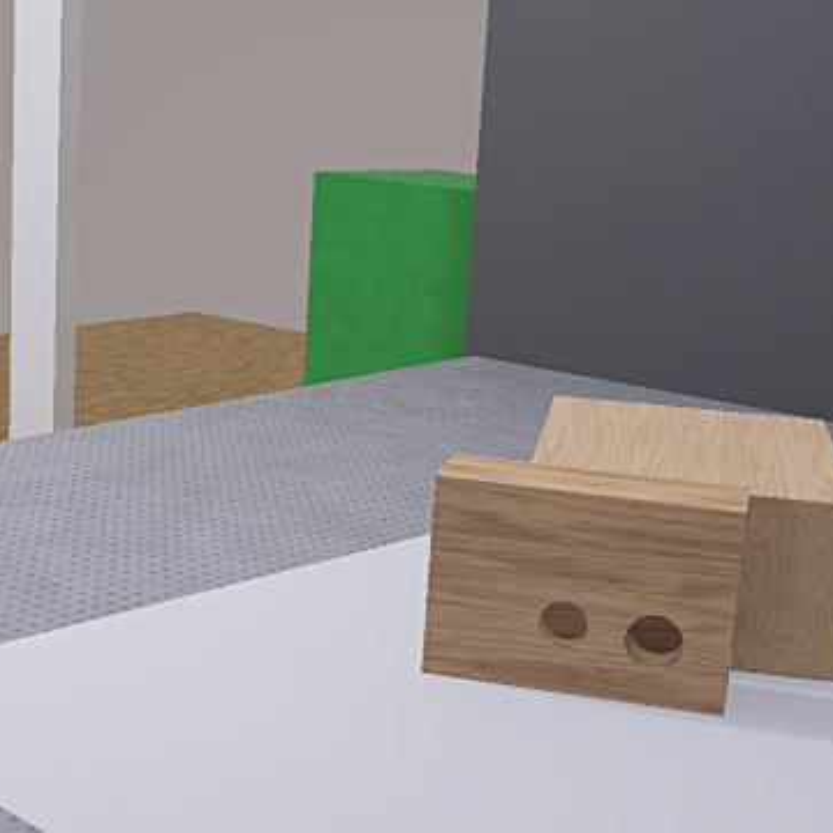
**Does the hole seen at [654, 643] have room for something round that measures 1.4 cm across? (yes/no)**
yes

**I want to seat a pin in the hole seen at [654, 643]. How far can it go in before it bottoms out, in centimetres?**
2.5

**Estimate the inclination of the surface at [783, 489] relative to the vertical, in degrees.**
88

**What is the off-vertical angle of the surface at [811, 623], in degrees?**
0

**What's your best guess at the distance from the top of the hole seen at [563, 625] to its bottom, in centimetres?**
1.4

